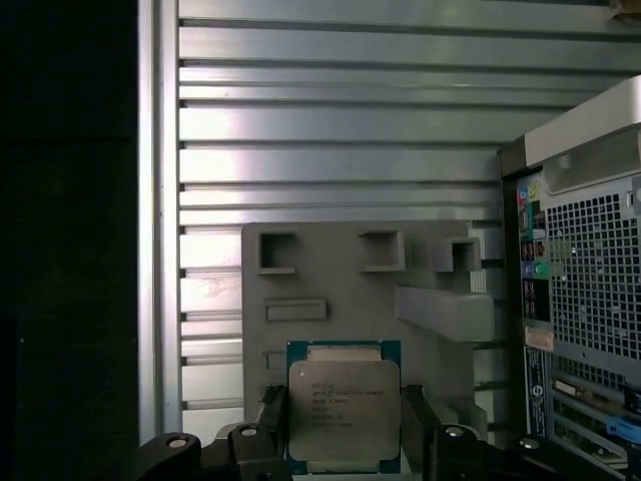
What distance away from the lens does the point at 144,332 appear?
13.99 inches

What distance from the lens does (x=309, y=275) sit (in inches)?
14.52

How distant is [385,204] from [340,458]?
27.1cm

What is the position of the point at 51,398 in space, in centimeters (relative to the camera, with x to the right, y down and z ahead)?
(-76.8, 43.7, 112.5)

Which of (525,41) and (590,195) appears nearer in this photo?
(590,195)

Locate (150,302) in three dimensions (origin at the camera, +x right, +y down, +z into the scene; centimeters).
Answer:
(-15.2, 5.1, 35.7)

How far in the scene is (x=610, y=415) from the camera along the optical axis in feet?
0.912

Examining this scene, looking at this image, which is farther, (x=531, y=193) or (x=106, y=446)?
(x=106, y=446)

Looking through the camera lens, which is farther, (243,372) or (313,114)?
(313,114)

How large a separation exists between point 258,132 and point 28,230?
109.9 centimetres

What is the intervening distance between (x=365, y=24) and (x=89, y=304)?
110.9 cm

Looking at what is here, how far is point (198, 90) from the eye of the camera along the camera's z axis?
37.4 centimetres

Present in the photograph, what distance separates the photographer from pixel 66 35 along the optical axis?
1.153 m

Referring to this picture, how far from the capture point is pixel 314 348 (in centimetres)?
16.1

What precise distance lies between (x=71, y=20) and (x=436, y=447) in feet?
4.866

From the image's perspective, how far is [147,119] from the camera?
1.202 ft

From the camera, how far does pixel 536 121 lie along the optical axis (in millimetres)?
405

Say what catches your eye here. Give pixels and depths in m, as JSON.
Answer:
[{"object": "grey moulded fixture tray", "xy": [341, 271], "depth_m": 0.371}, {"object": "cpu", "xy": [345, 405], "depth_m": 0.150}]
